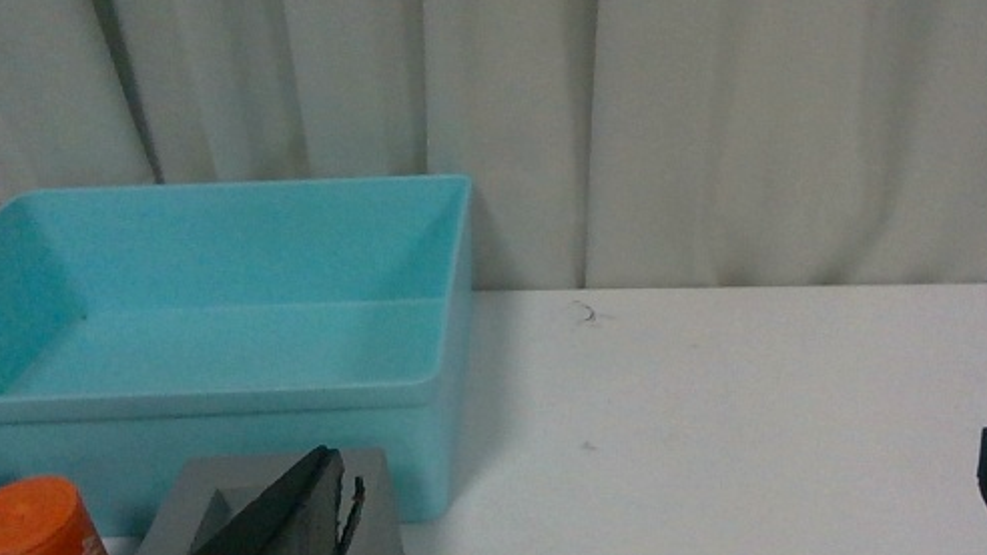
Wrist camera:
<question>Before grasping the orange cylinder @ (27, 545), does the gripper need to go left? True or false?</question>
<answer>True</answer>
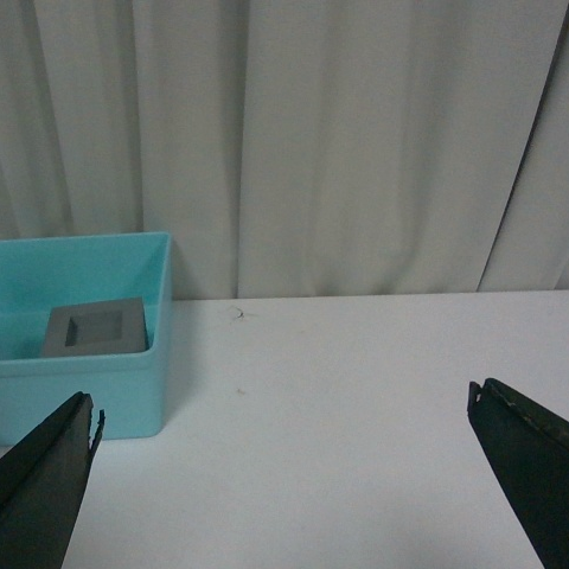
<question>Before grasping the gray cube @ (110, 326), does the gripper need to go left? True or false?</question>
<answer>True</answer>
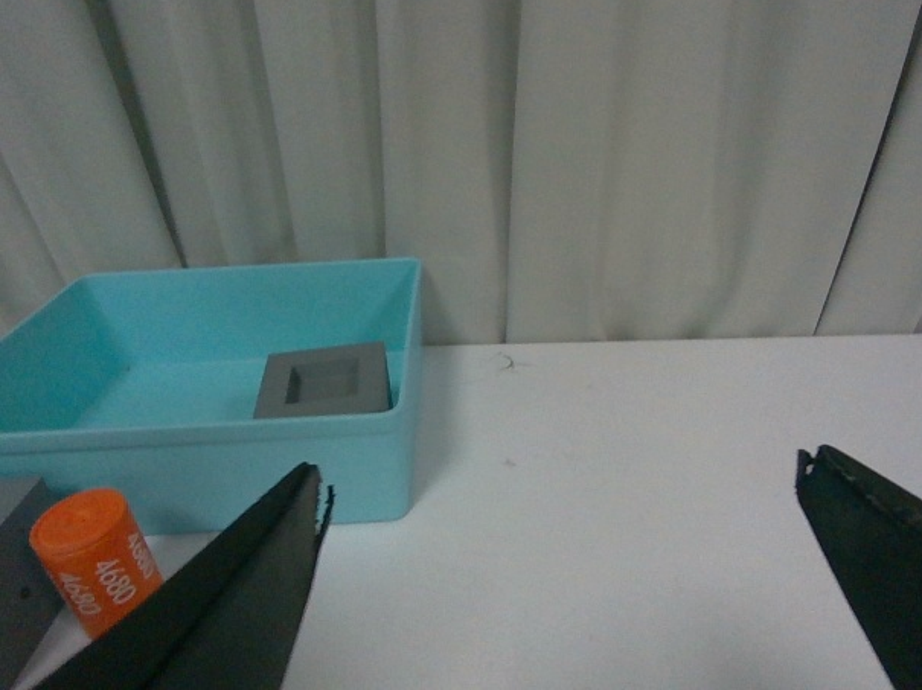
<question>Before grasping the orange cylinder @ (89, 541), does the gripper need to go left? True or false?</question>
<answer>True</answer>
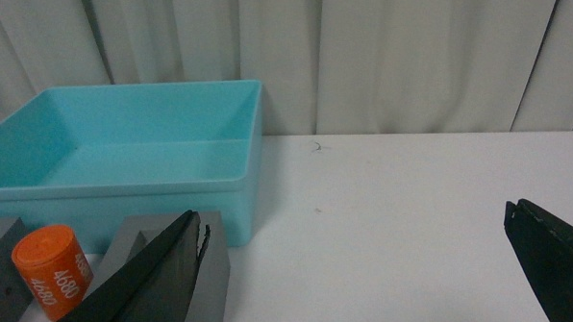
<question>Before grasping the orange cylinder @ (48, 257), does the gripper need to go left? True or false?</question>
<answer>True</answer>
